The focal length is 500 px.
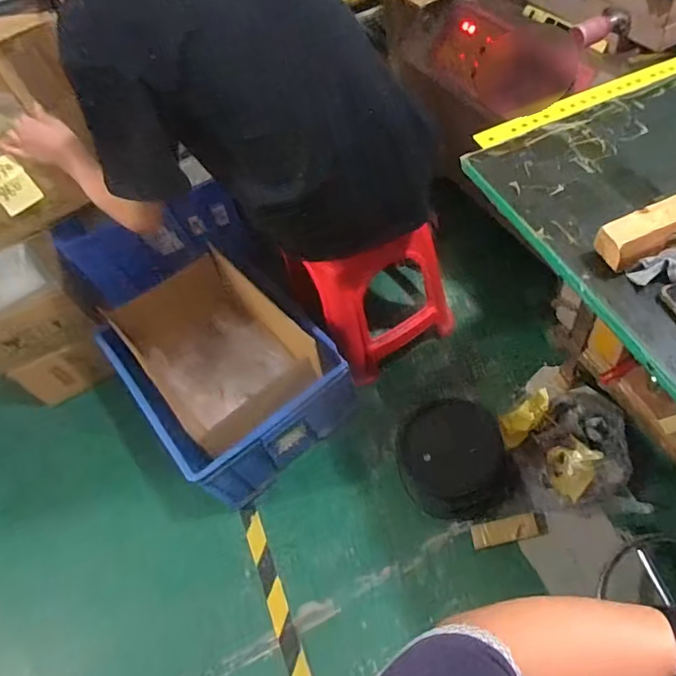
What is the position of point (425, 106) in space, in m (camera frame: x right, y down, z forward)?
(0.239, -0.622, 1.282)

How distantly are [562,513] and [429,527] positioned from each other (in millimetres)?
283

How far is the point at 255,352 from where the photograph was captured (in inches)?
53.49

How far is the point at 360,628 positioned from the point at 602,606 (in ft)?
2.61

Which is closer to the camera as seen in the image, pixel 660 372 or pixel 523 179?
pixel 660 372

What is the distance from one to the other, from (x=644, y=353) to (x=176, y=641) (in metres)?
1.09

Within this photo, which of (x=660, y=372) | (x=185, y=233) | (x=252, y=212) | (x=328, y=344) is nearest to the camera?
(x=660, y=372)

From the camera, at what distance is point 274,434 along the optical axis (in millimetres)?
1182

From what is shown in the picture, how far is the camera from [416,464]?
3.618ft

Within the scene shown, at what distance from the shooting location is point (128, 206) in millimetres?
942

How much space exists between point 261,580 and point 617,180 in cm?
103.4

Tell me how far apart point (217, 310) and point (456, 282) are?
0.67 m

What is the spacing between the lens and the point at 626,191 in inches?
21.21

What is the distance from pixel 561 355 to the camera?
123.6cm

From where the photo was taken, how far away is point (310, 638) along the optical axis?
1.05 metres

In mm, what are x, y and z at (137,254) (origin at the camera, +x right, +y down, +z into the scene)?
(-501, -219, 1359)

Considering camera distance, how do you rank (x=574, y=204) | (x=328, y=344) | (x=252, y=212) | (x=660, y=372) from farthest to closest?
(x=328, y=344) → (x=252, y=212) → (x=574, y=204) → (x=660, y=372)

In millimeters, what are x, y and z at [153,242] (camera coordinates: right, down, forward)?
(-453, -247, 1331)

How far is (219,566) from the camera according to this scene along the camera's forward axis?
117.4cm

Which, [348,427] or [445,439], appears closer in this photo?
[445,439]

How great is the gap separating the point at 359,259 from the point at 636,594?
33.20 inches

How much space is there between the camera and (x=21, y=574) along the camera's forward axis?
130.6cm

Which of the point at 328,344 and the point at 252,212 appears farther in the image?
the point at 328,344
